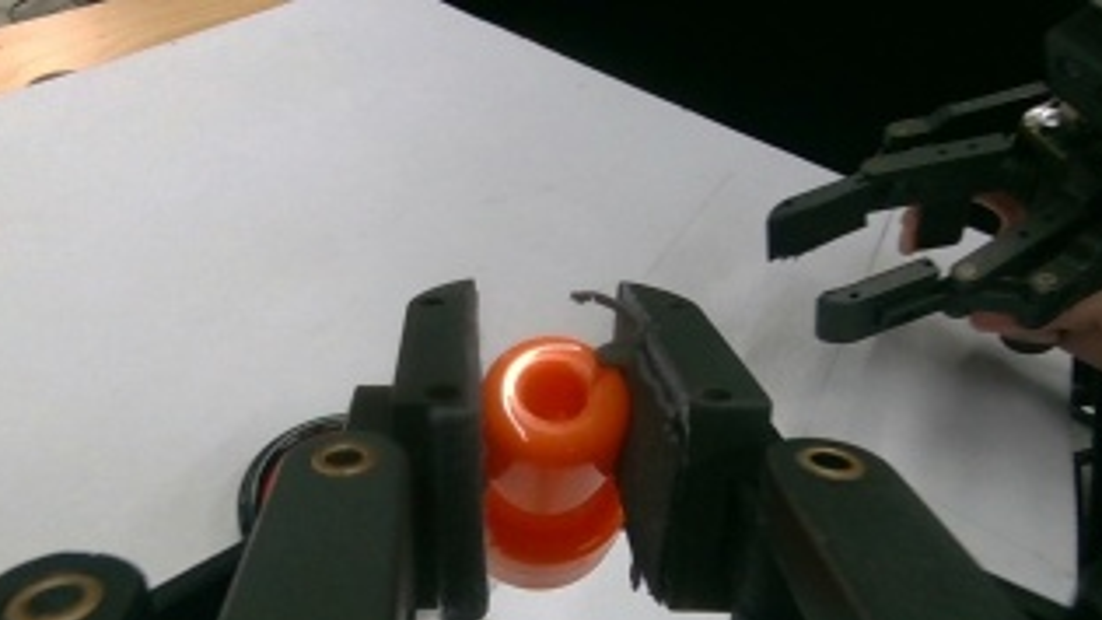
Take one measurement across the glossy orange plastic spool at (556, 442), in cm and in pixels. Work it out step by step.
Real span ~ 3.6 cm
Endpoints: (556, 338), (556, 586)
Apparent span = 586 - 338 = 248 px
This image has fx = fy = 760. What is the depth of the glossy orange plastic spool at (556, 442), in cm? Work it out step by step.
Distance = focal length * real span / apparent span = 760 * 3.6 / 248 = 11.0 cm
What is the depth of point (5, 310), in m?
0.262
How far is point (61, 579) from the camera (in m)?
0.061
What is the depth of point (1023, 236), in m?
0.256
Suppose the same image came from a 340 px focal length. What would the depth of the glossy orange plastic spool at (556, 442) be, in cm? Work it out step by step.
Distance = focal length * real span / apparent span = 340 * 3.6 / 248 = 4.9 cm
